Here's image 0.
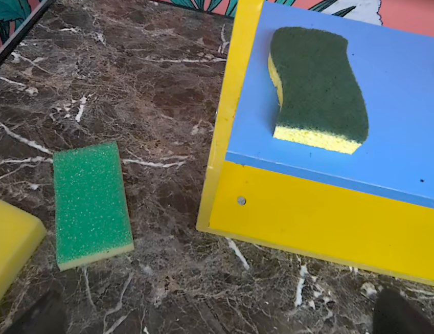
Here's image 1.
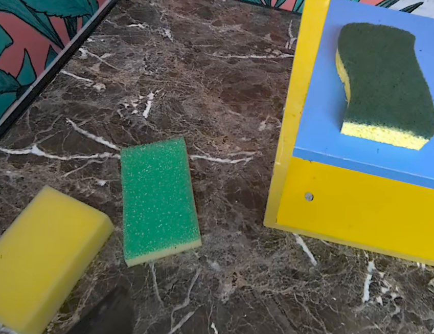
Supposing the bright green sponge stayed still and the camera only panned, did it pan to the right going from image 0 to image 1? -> no
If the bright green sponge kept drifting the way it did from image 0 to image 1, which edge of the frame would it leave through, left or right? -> right
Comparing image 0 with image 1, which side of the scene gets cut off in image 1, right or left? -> right
